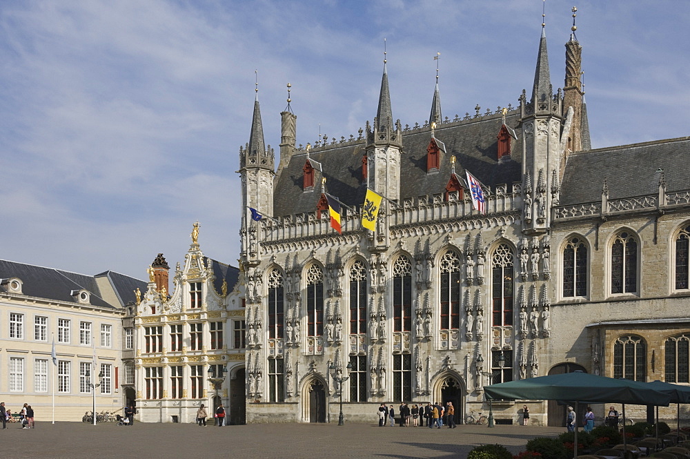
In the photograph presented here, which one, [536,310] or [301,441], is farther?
[536,310]

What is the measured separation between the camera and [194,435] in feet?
141

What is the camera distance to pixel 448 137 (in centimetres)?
5950

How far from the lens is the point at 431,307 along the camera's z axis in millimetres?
54094

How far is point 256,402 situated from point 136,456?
31.7 metres

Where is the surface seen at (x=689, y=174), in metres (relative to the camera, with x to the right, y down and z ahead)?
(18.56, -2.97, 48.66)

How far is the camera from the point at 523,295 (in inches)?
2007

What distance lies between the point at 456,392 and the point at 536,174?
13606 mm

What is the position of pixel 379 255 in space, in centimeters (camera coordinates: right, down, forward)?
(214, 160, 5659)

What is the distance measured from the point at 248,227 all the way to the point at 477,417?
831 inches

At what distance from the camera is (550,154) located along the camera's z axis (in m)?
51.2

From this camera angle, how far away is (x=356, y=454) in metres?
29.4

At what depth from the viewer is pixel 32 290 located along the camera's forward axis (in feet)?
231

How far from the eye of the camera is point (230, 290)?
69812 millimetres

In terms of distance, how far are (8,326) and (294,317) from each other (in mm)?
22503

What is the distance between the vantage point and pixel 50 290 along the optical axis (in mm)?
72000

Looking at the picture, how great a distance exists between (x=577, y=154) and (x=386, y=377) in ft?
58.4

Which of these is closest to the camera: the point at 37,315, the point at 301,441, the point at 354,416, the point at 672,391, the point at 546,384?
the point at 546,384

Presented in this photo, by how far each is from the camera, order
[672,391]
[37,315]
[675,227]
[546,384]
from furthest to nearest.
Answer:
[37,315]
[675,227]
[672,391]
[546,384]

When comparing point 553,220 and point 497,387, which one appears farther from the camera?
point 553,220

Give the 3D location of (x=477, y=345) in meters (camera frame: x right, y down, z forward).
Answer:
(7.67, 6.69, 52.16)

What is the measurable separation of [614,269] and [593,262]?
1171mm

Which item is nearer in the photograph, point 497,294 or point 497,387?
point 497,387
